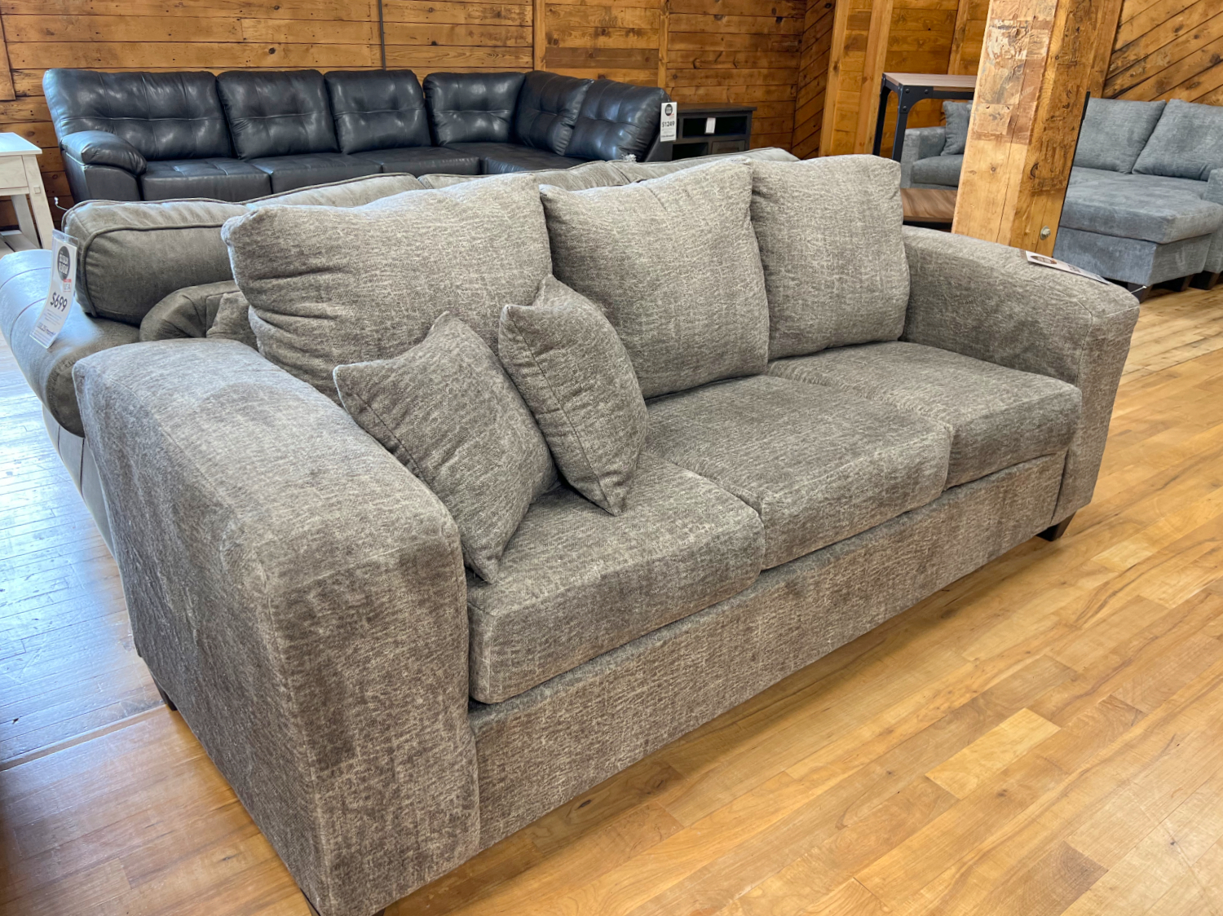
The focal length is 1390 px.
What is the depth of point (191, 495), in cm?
197.2
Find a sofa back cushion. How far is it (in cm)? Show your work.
Position in the image: (178, 241)
Edge pixels: (78, 270), (413, 178)
Size in the image = √((413 - 78)² + (270 - 178)²) = 347 px
True size ≈ 60.9 cm
Distance from the camera = focal length · true size / size in the image = 1390 · 60.9 / 347 = 244.0 cm
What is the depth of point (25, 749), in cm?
241.5
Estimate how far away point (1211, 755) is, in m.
2.49
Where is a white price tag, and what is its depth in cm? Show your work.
Position in the image: (56, 290)
Edge pixels: (46, 346), (68, 236)
Size in the image = √((68 - 46)² + (346 - 236)²) = 112 px
True size ≈ 19.7 cm
Distance from the camera = focal length · true size / size in the image = 1390 · 19.7 / 112 = 244.5 cm
